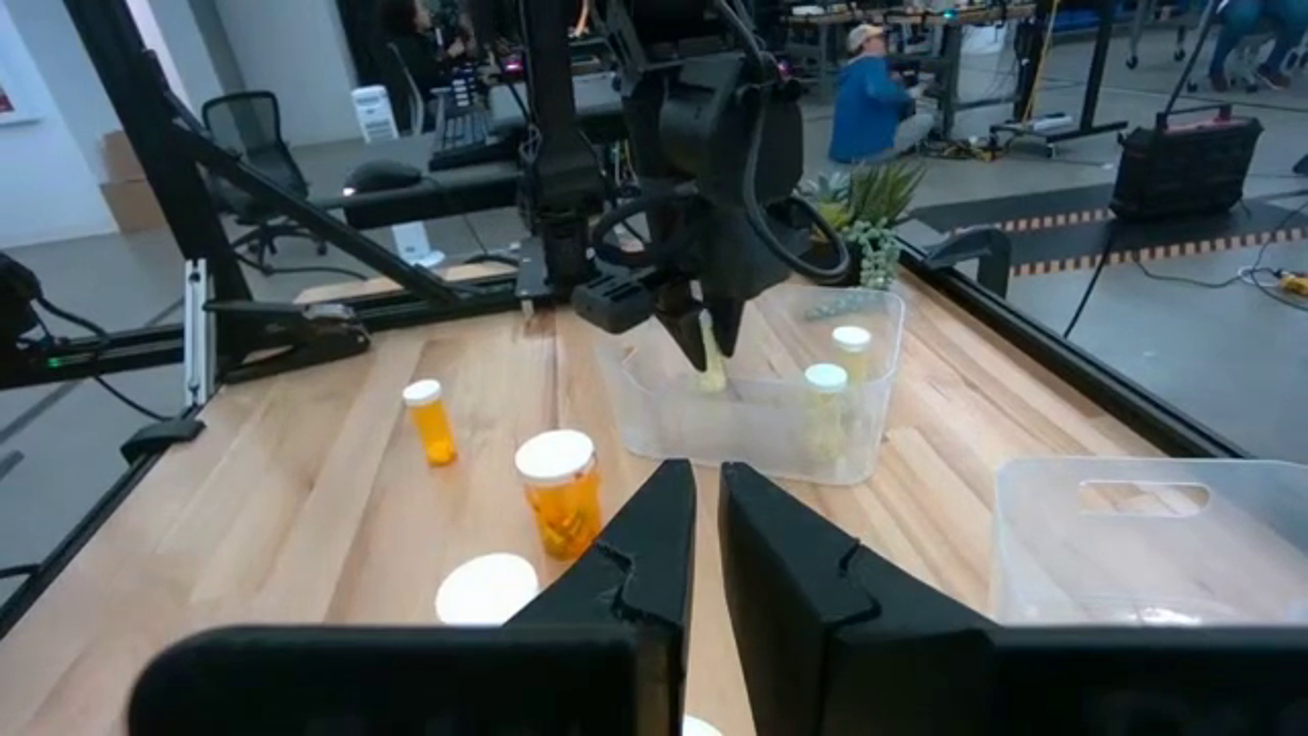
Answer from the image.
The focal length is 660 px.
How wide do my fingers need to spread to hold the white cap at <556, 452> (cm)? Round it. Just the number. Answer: 4
